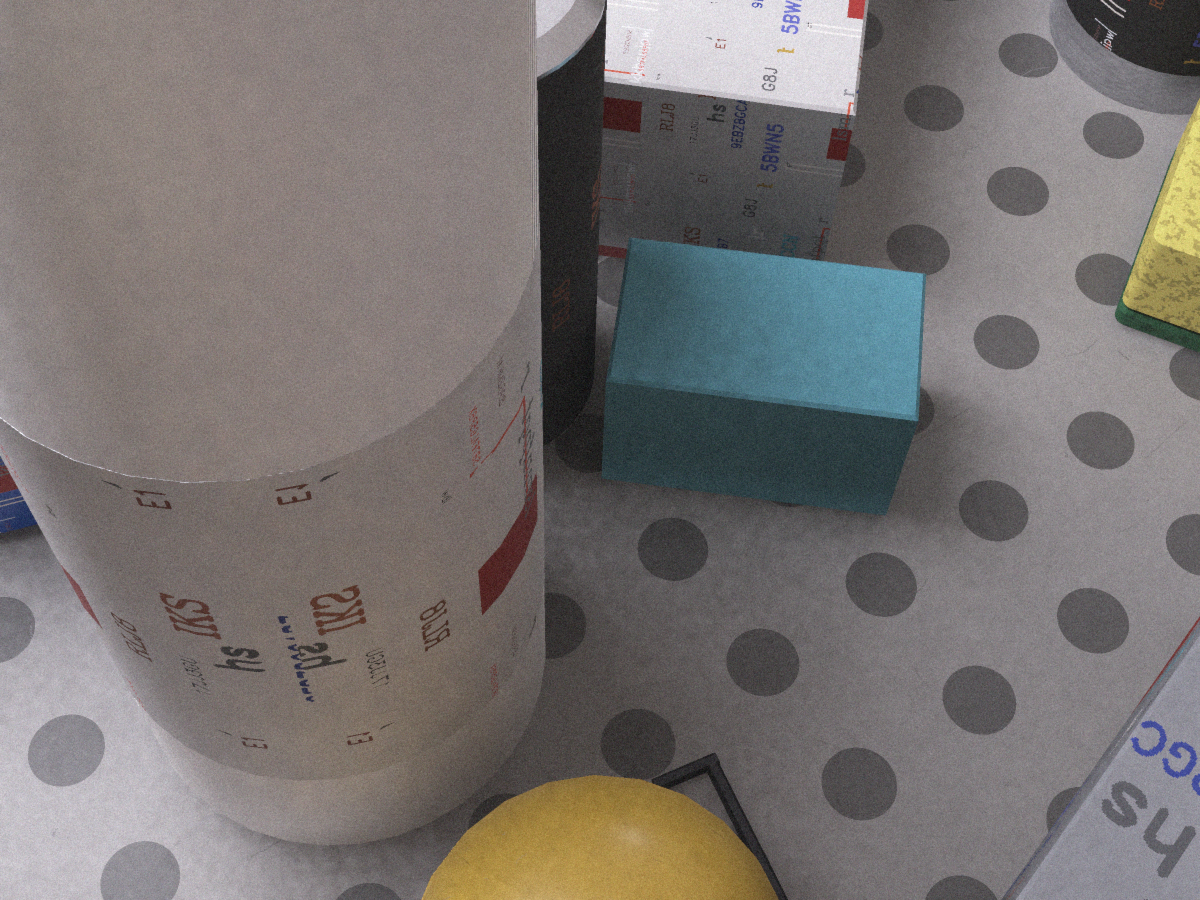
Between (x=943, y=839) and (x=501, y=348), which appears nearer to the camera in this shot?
(x=501, y=348)

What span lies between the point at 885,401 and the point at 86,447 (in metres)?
0.191

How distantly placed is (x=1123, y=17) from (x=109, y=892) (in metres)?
0.321

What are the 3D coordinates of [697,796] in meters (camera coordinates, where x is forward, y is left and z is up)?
(0.370, -0.021, -0.073)

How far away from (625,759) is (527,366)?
137mm

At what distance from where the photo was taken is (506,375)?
0.253m

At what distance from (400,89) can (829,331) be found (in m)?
0.208

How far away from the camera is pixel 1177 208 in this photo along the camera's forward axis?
16.01 inches

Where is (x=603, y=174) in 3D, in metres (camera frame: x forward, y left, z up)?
(0.412, -0.001, 0.065)

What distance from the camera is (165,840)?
1.192ft

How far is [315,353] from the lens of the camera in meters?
0.210

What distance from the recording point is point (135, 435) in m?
0.220

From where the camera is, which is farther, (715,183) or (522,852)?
(715,183)

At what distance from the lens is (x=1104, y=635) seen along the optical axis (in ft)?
1.283

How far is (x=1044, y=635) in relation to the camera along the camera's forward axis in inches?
15.38

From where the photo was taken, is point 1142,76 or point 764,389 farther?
point 1142,76

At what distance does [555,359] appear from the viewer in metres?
0.379

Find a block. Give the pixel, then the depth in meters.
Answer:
(763,376), 0.371 meters
